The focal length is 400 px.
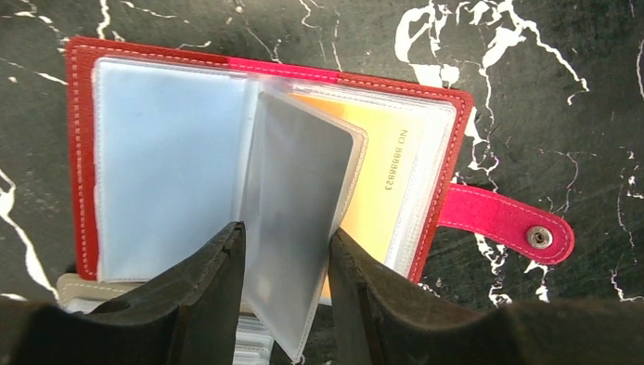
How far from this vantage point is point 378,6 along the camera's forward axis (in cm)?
15.6

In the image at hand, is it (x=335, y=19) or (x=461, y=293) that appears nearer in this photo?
(x=335, y=19)

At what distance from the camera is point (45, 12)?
138mm

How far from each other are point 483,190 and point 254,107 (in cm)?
11.4

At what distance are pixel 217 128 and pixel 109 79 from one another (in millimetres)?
40

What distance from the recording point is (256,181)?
0.481ft

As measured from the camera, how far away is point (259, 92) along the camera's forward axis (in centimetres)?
14.0

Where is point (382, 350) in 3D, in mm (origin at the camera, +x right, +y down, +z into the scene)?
(10, 27, 65)

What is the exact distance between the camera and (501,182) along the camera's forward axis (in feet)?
0.637

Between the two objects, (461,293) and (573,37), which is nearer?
(573,37)

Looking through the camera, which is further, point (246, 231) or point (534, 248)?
point (534, 248)

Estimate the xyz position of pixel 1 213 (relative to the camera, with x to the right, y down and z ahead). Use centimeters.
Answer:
(-13.8, 1.3, 16.1)

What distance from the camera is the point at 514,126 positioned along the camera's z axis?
18.4 centimetres

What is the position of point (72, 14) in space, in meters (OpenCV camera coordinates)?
(-0.091, -0.062, 0.139)

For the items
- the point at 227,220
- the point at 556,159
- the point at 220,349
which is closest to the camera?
the point at 220,349

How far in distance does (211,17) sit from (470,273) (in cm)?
17.2

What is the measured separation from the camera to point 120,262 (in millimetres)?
161

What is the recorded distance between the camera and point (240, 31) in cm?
15.1

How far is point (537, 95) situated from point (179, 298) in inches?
6.70

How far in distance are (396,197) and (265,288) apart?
0.064 meters

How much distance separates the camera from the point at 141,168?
145 millimetres

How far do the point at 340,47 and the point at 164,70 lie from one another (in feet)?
0.222

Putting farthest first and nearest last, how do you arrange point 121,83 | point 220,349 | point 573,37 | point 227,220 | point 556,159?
point 556,159
point 573,37
point 227,220
point 121,83
point 220,349
